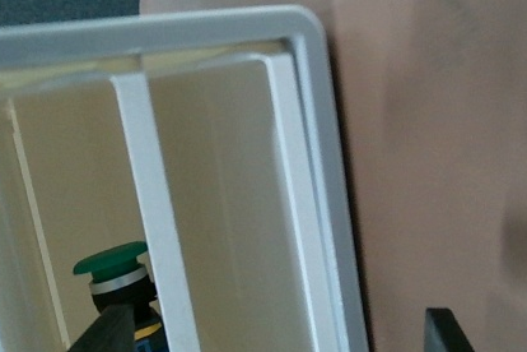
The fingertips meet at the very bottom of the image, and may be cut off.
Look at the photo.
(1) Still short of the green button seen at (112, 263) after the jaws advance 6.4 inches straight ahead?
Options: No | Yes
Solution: No
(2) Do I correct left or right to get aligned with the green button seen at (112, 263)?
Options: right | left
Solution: left
